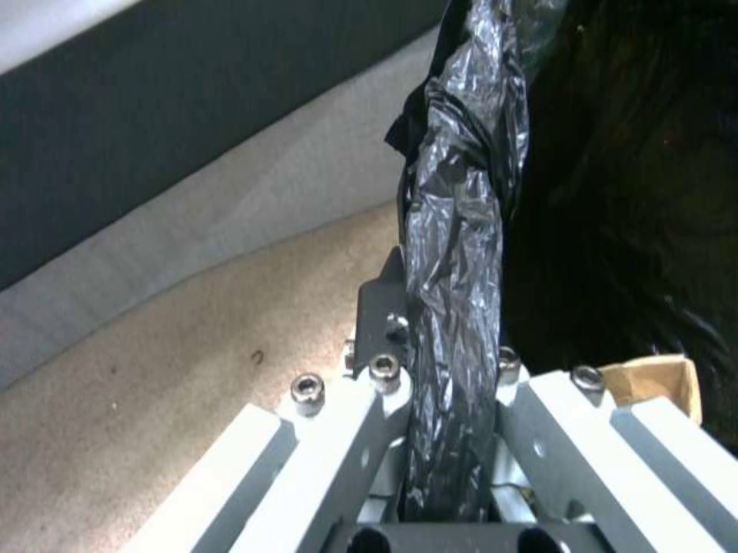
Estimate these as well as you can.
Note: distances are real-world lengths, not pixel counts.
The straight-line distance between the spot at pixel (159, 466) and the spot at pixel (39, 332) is twenty-four centimetres.
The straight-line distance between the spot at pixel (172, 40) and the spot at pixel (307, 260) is twenty-seven centimetres.
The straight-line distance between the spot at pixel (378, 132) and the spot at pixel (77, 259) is thirty-nine centimetres.
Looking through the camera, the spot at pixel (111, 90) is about twenty-nine centimetres away.
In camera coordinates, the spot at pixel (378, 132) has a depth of forty-five centimetres.
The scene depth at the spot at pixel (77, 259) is forty-five centimetres.
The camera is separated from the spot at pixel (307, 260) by fifty-two centimetres.
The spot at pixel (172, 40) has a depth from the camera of twenty-nine centimetres.
